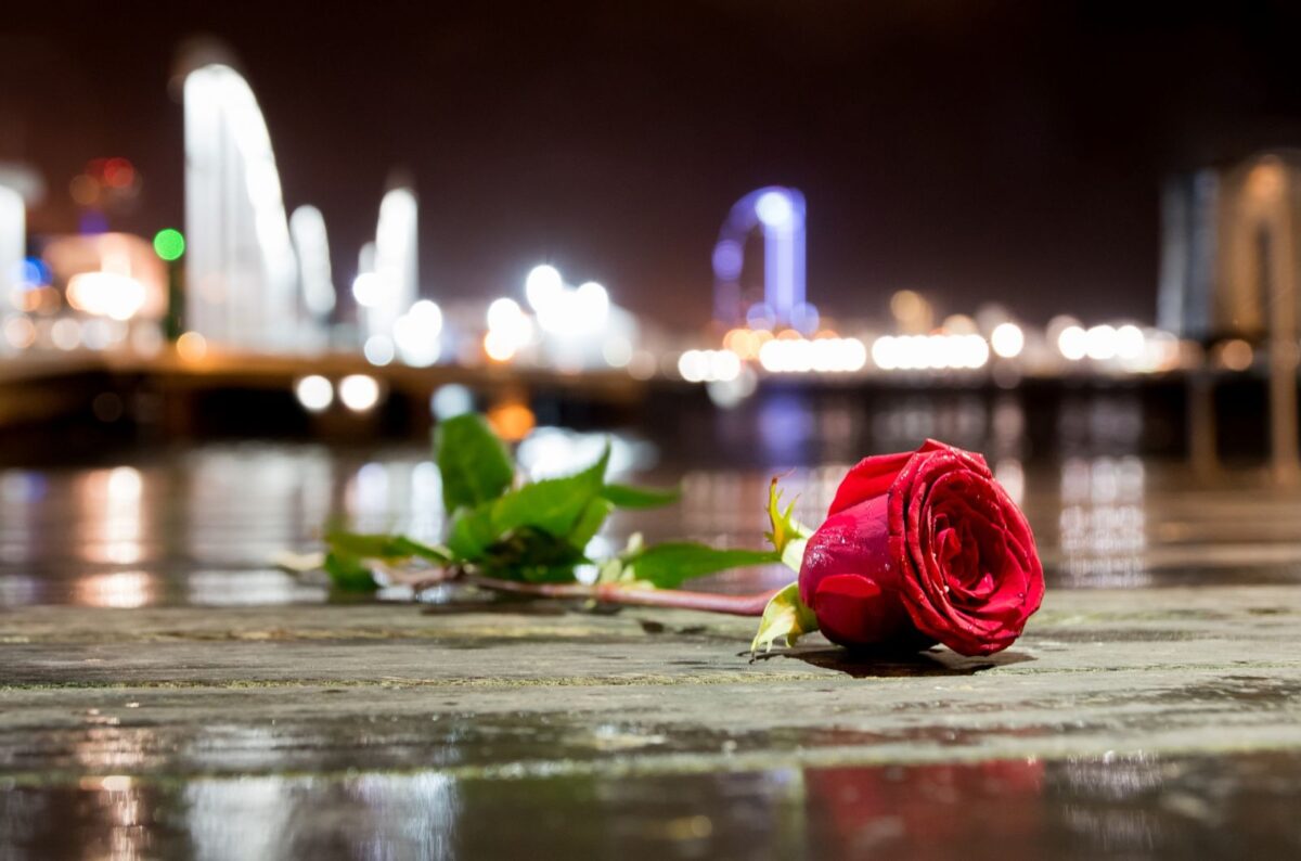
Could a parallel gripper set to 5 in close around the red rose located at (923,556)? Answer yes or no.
yes
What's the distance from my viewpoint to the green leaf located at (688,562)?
From the viewpoint of this photo, the green leaf located at (688,562) is 21.6 in away.
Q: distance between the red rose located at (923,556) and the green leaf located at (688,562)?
Measured in 3D, the distance from the red rose located at (923,556) to the green leaf located at (688,562) is 3.6 in.
